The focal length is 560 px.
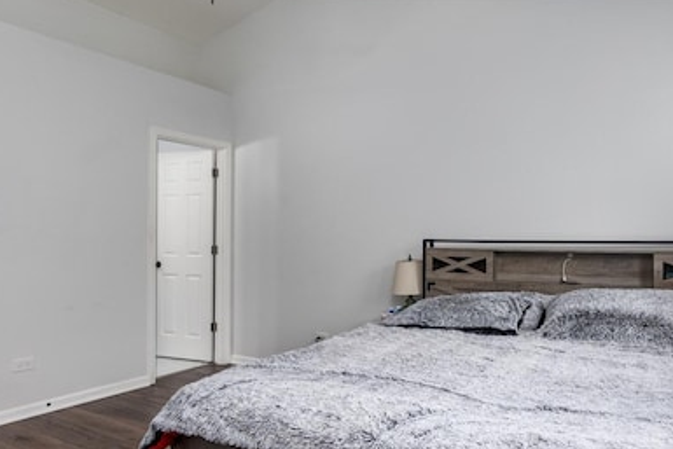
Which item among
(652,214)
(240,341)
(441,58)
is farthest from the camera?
(240,341)

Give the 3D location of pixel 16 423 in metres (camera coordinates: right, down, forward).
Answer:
(-1.90, 1.19, 3.51)

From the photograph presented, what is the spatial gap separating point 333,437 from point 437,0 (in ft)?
11.5

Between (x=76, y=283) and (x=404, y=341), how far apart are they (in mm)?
2431

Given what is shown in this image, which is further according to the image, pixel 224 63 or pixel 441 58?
pixel 224 63

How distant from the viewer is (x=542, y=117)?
3.77 m

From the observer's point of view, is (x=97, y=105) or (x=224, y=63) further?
(x=224, y=63)

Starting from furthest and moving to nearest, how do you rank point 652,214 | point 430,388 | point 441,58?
point 441,58 → point 652,214 → point 430,388

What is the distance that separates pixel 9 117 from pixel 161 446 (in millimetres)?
2638

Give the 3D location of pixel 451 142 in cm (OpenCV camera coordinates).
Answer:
(84, -59, 403)

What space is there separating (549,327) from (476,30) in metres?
2.22

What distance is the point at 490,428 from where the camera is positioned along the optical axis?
4.53 ft

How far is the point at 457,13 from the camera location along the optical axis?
4.04 meters

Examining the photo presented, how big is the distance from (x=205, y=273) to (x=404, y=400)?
3617 millimetres

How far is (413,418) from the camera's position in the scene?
1479 millimetres

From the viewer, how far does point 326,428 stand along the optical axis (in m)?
1.48

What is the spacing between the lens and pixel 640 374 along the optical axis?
6.42 feet

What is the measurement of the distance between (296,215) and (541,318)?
85.9 inches

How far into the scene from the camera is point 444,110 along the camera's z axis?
4065mm

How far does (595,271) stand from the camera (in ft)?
11.5

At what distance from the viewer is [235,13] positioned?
4.93m

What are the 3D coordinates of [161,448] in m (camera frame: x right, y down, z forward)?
(-0.55, 0.72, 1.84)

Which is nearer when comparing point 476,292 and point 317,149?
point 476,292
